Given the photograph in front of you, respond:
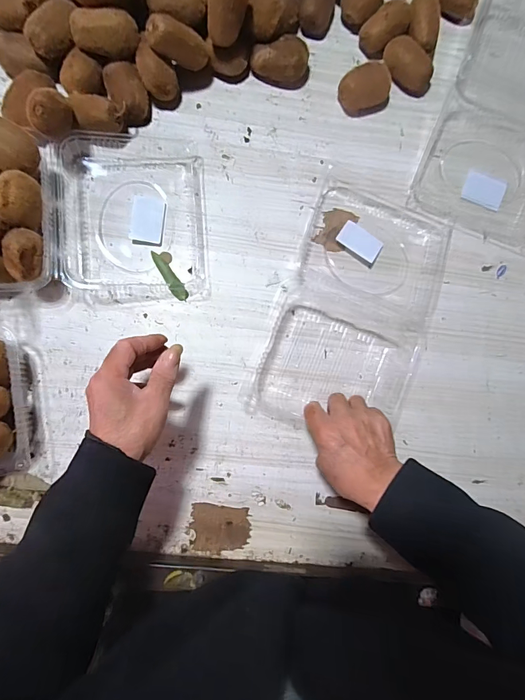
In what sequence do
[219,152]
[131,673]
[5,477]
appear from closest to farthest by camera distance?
1. [131,673]
2. [5,477]
3. [219,152]

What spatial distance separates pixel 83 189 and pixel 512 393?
0.646m

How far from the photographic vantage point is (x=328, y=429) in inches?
16.27

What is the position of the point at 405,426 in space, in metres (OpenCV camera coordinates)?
(0.196, 0.105, 0.522)

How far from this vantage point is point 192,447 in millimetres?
500

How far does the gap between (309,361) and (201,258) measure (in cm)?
20.1

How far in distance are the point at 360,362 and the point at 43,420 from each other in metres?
0.421

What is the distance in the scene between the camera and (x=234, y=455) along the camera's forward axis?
1.651 ft

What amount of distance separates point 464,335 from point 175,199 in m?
0.439

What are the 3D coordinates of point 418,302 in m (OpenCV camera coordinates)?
(0.215, -0.065, 0.527)

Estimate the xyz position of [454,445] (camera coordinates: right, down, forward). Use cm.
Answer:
(26.3, 13.0, 52.2)

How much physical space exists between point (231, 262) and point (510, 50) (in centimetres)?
51.6

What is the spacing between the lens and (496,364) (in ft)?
1.757

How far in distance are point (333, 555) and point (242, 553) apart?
0.397 ft

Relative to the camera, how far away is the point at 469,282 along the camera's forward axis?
539 mm

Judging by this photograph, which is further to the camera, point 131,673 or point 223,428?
point 223,428

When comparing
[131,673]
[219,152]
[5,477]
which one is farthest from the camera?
[219,152]

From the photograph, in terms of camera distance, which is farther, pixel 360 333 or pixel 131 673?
pixel 360 333

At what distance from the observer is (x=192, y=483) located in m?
0.497

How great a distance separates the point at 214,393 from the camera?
50.6 cm

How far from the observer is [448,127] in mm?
548

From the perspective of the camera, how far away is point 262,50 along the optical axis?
49.9 cm
